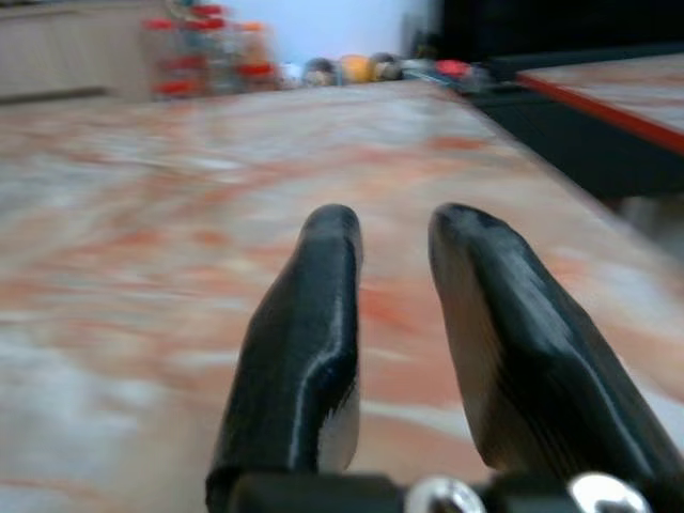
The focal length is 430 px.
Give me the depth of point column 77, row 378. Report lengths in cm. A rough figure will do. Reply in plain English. Depth: 19 centimetres.
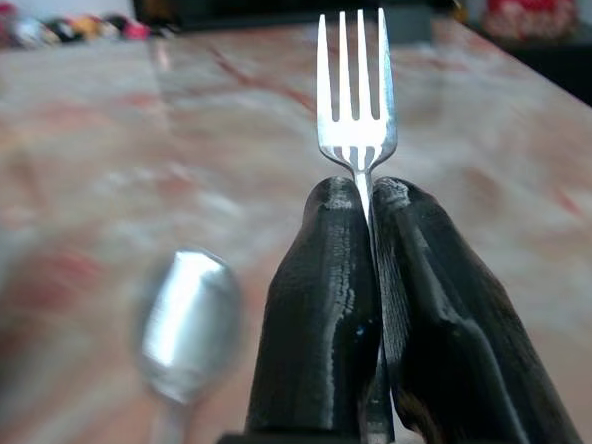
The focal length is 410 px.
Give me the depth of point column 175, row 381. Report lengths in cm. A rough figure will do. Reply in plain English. Depth: 14 centimetres.
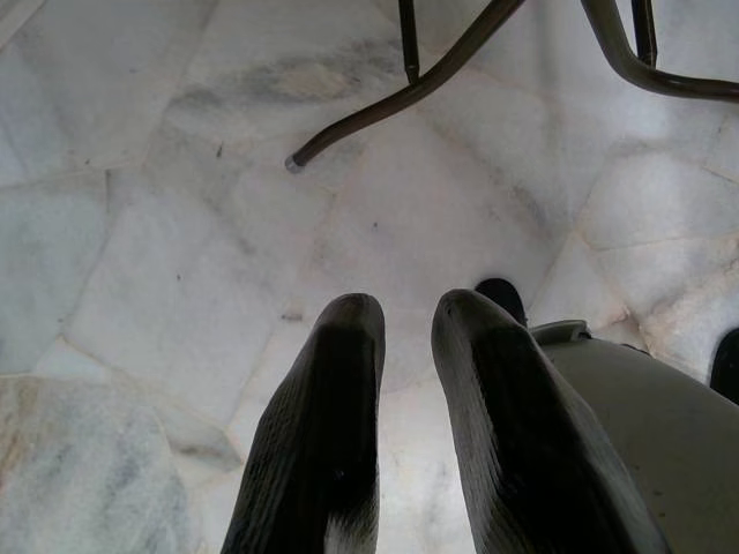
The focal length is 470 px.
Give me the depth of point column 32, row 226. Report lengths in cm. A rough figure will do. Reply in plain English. Depth: 81 centimetres.
